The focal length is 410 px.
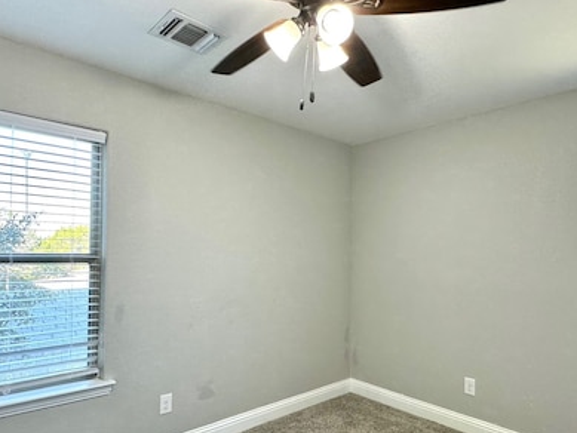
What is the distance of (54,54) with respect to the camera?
7.43 ft

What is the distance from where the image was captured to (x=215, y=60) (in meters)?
2.30

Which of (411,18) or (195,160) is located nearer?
(411,18)

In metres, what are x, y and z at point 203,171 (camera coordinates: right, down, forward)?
(-0.57, -0.29, 2.81)

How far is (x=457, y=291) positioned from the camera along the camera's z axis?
300 centimetres

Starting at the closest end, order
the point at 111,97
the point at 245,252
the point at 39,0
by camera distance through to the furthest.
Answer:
the point at 39,0 < the point at 111,97 < the point at 245,252

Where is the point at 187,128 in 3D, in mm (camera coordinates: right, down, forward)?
(-654, -559, 2749)

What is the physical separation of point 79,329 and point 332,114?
2.18 m

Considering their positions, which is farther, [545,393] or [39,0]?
[545,393]

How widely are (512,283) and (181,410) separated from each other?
234cm

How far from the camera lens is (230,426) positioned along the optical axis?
2776mm

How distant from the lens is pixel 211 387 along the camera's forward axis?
8.96 ft

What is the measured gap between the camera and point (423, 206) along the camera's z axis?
326 centimetres

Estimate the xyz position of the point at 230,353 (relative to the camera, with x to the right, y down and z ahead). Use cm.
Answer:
(-41, 98, 286)

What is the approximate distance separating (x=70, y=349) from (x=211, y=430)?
3.53ft

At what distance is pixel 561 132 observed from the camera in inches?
102

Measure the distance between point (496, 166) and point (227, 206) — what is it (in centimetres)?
189

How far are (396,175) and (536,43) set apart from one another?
1528 millimetres

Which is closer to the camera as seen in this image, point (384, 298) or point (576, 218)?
point (576, 218)

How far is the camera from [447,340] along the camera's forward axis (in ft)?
9.90

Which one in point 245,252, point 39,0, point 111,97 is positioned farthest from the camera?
point 245,252

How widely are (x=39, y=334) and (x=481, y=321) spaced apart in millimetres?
2765

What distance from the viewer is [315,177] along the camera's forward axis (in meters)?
3.52
